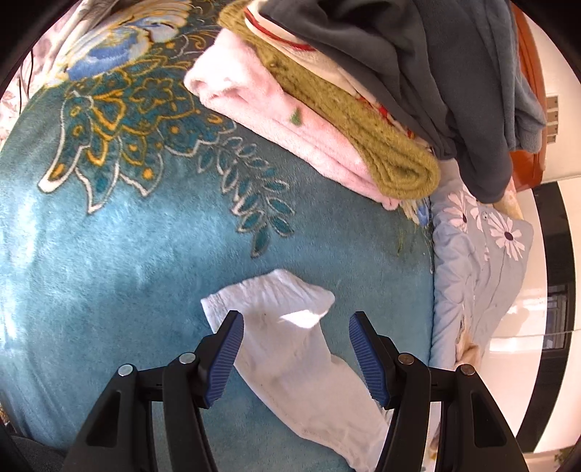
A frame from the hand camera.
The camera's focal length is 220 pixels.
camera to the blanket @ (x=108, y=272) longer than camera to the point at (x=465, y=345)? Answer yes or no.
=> No.
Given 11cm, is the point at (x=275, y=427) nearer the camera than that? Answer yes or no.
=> No.
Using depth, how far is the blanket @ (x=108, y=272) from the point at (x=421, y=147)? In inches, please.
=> About 10.7in, straight-line.
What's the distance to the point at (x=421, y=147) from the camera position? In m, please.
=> Approximately 0.172m.
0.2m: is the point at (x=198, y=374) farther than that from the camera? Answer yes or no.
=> No.
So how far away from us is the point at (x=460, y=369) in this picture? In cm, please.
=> It's 6.1cm away.
